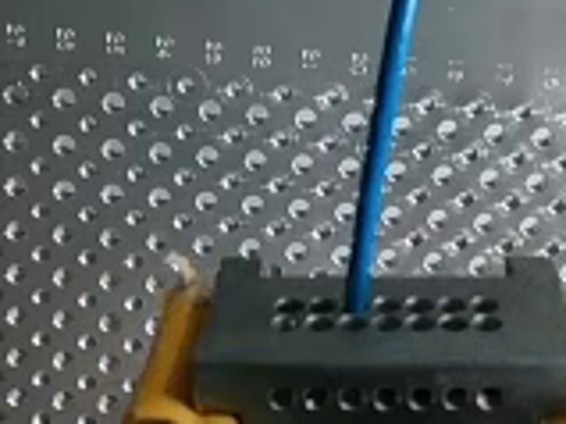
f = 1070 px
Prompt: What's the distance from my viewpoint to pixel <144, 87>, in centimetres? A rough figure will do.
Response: 45 centimetres

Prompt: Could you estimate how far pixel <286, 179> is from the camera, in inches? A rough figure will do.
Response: 18 inches

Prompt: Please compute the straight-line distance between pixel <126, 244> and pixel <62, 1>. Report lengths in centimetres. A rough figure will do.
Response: 11 centimetres

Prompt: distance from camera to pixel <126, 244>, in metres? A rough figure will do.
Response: 0.47 metres

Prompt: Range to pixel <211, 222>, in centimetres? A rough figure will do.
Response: 46 centimetres

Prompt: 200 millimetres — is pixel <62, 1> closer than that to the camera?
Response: No

